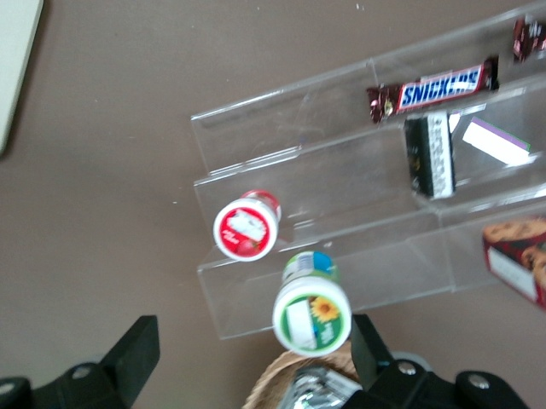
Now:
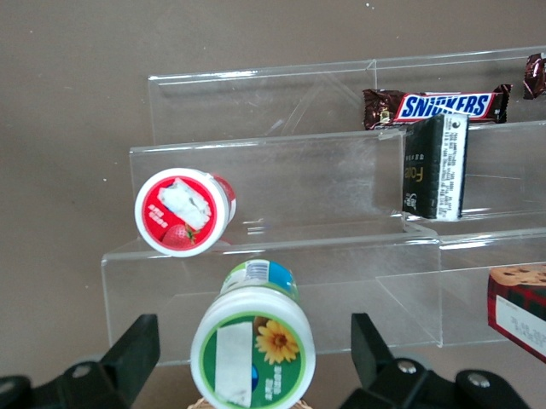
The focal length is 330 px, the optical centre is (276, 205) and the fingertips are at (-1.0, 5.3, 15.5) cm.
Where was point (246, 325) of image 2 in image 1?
[303, 302]
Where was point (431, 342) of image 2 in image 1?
[446, 289]
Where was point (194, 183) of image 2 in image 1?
[250, 210]
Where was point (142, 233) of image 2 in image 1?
[222, 249]
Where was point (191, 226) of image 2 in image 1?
[254, 239]
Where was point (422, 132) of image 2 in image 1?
[414, 130]
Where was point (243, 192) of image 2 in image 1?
[284, 198]
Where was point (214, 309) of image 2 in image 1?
[282, 295]
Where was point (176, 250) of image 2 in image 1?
[247, 257]
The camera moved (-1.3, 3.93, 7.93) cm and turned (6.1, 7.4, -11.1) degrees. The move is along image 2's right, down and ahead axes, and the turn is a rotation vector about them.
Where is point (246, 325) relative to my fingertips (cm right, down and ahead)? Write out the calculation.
Match in image 1: (303, 302)
Lens distortion: small
Corrected for the turn = (303, 302) rotated by (-6.1, -7.4, 11.1) degrees = (237, 341)
Parallax in y = 341 - 325 = 16 px
Pixels from centre = 341 - 205 = 136 px
Depth = (focal length * move down - pixels from centre * move ahead) / parallax = (330 * 3.93 - 136 * 7.93) / 16 = (1296.9 - 1078.48) / 16 = 218.42 / 16 = 13.7 cm
Right of the camera = (x - centre x) * depth / focal length = (246 - 276) * 13.7 / 330 = -1.2 cm
Down from the camera = (y - centre y) * depth / focal length = (325 - 205) * 13.7 / 330 = 5.0 cm
Offset = (right, down, depth) - fingertips = (-1.2, 5.0, 13.7) - (-1.0, 5.3, 15.5) = (-0.2, -0.3, -1.8) cm
Would closing now pinch that exact spot? yes
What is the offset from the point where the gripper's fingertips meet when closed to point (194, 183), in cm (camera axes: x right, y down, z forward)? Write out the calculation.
Match in image 1: (250, 210)
Lens distortion: small
Corrected for the turn = (250, 210) rotated by (-6.1, -7.4, 11.1) degrees = (202, 236)
Parallax in y = 236 - 183 = 53 px
Pixels from centre = 236 - 205 = 31 px
Depth = (focal length * move down - pixels from centre * move ahead) / parallax = (330 * 3.93 - 31 * 7.93) / 53 = (1296.9 - 245.83) / 53 = 1051.07 / 53 = 19.8 cm
Right of the camera = (x - centre x) * depth / focal length = (194 - 276) * 19.8 / 330 = -4.9 cm
Down from the camera = (y - centre y) * depth / focal length = (183 - 205) * 19.8 / 330 = -1.3 cm
Offset = (right, down, depth) - fingertips = (-4.9, -1.3, 19.8) - (-1.0, 5.3, 15.5) = (-3.9, -6.6, 4.3) cm
Would closing now pinch that exact spot? no
